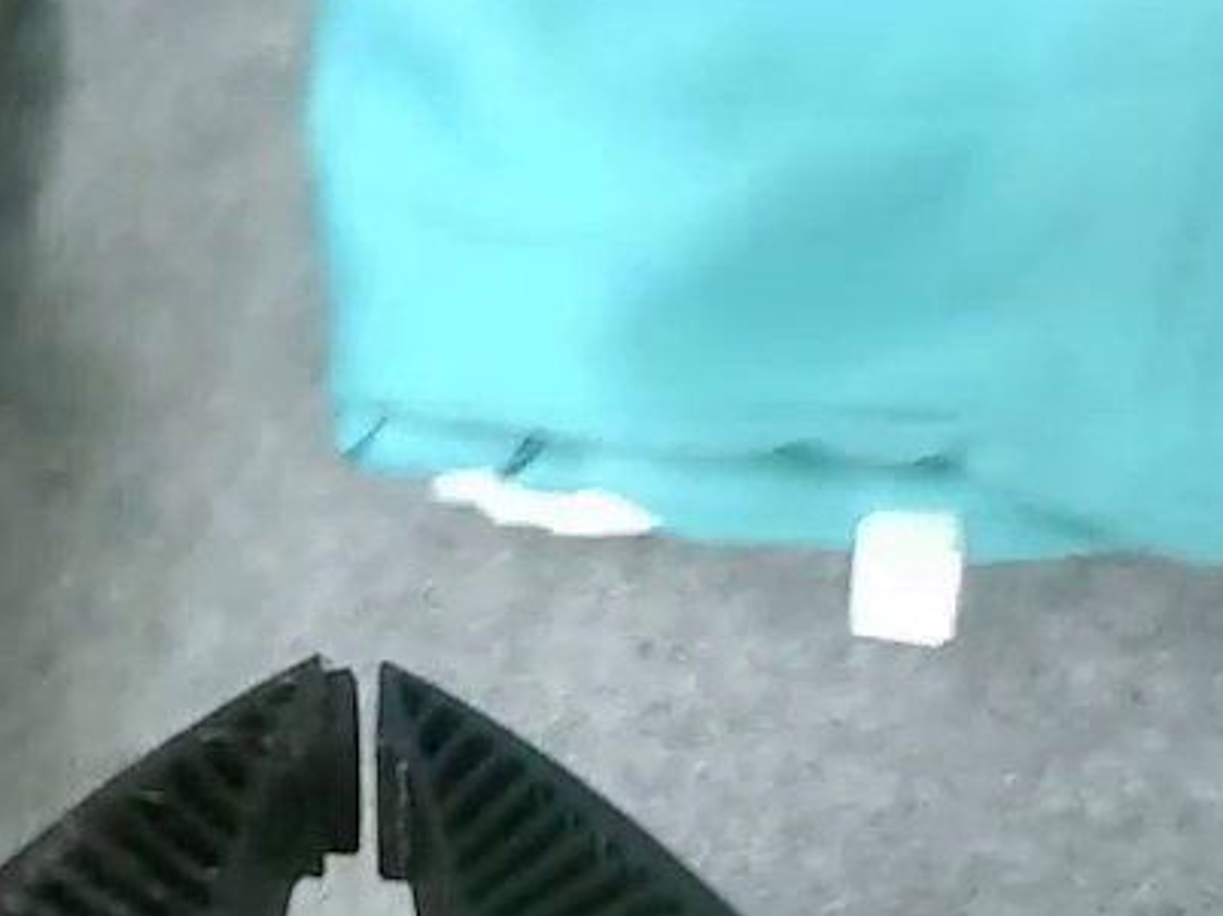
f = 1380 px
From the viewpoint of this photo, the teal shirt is 8 inches away.
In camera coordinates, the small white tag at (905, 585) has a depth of 8 inches.
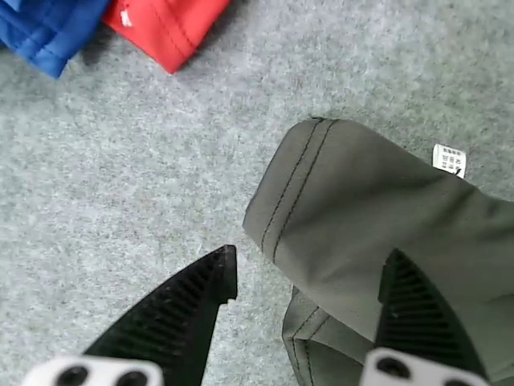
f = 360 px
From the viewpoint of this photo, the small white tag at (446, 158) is 7 inches away.
